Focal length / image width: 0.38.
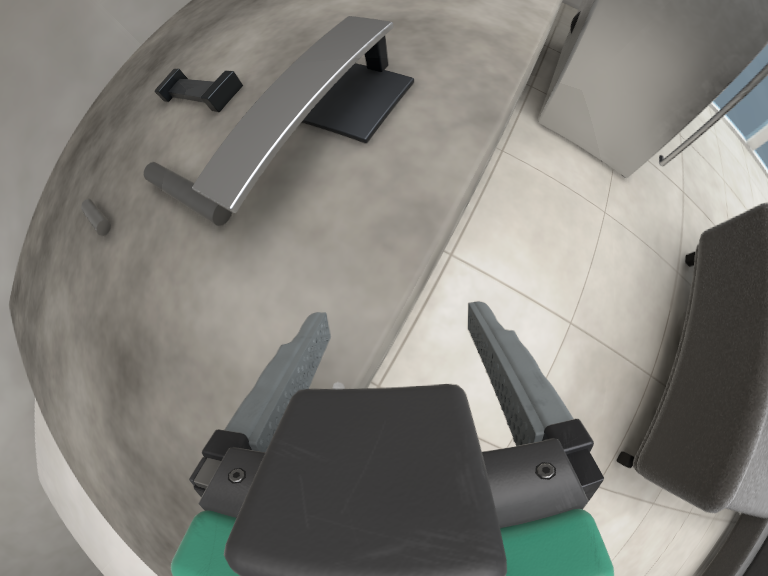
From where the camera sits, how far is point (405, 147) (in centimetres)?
24.5

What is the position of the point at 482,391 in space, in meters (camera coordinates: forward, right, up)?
(1.060, 0.387, -0.407)

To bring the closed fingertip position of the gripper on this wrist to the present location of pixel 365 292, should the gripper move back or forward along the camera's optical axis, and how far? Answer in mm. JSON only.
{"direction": "forward", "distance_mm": 59}

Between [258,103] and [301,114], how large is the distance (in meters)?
0.044

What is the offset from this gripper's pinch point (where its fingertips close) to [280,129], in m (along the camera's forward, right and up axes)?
(0.006, -0.079, 0.128)

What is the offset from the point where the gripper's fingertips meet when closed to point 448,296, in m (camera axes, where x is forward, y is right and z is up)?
(0.966, 0.246, -0.015)

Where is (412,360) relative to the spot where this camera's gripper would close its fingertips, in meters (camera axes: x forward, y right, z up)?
(0.939, 0.102, -0.261)

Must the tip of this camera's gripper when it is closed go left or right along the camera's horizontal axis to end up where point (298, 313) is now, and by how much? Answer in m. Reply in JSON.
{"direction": "left", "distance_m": 0.077}

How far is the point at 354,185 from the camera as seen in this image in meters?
0.243

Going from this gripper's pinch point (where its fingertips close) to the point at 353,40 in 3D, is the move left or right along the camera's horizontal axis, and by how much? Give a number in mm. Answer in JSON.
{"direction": "left", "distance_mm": 34}

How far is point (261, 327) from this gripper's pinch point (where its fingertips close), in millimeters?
128

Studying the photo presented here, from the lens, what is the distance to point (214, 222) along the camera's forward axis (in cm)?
23.4

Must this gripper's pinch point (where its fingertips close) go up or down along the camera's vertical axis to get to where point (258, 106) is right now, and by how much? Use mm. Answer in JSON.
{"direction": "up", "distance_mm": 158}

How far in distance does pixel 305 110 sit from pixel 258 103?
4.5 centimetres

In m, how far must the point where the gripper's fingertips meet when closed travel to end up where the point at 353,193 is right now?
0.129

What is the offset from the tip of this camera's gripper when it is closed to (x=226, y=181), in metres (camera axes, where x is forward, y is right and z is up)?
(0.003, -0.115, 0.091)

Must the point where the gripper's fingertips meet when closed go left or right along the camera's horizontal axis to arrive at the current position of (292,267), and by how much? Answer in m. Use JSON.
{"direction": "left", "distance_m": 0.084}

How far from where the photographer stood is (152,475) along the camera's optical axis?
215 mm

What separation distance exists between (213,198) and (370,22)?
0.209 m

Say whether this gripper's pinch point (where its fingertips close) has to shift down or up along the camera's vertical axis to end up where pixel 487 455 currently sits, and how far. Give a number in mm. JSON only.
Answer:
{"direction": "down", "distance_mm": 17}
